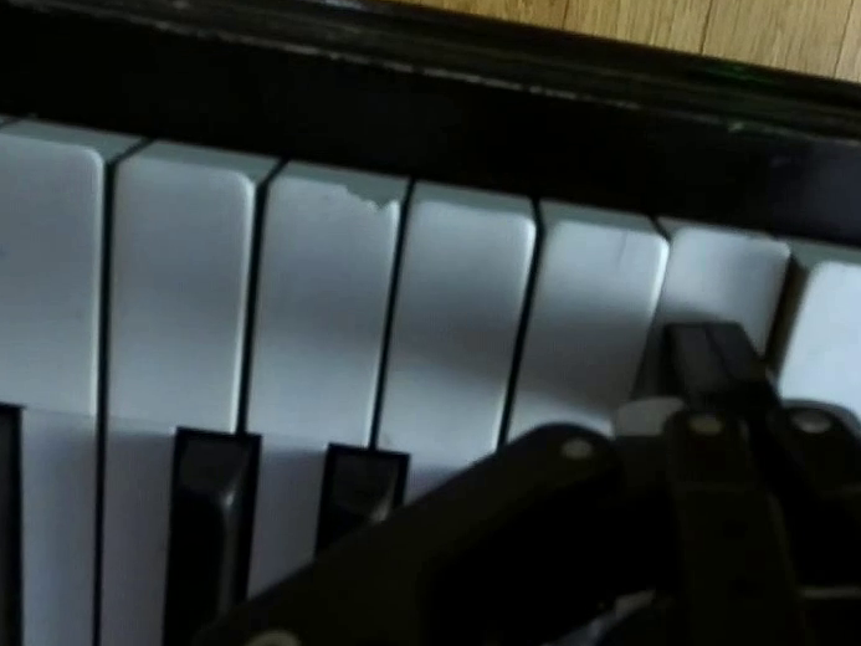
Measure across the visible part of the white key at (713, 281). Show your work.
Actual span ~ 2.2 cm
Opposite edges: (666, 270), (781, 297)
Span in the image = sqrt((781 - 666)**2 + (297 - 270)**2) = 118 px
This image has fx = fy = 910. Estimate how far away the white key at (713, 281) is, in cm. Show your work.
Distance from the camera = focal length * actual span / span in the image = 910 * 2.2 / 118 = 17.0 cm
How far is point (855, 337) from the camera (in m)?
0.17
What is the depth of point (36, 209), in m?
0.15
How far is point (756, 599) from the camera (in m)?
0.09
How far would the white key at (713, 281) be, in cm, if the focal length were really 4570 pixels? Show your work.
Distance from the camera = focal length * actual span / span in the image = 4570 * 2.2 / 118 = 85.2 cm
